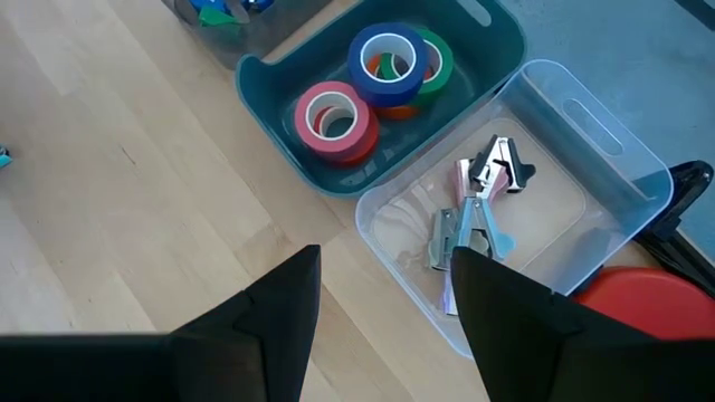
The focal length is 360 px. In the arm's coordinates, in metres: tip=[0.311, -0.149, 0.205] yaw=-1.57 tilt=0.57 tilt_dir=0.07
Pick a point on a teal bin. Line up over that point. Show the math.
Teal bin: at (279, 101)
Spot straight below the gripper: (379, 271)
Gap right in the picture ~ -0.092 m
Gap up in the picture ~ 0.157 m
Picture right, in the arm's axes = (cos(yaw), sin(yaw)) = (cos(-1.57), sin(-1.57)) = (0.001, -1.000)
Picture up, in the arm's axes = (-sin(yaw), cos(yaw)) = (1.000, 0.001)
Move = gap right * picture right + gap up * picture up = -0.092 * (0.001, -1.000) + 0.157 * (1.000, 0.001) = (0.157, 0.092) m
New position = tip + move = (0.311, -0.149) + (0.157, 0.092) = (0.468, -0.057) m
Length of the move = sqrt(0.157**2 + 0.092**2) = 0.182 m
Lined up to begin with (within 0.02 m)? 0.182 >= 0.02, so no
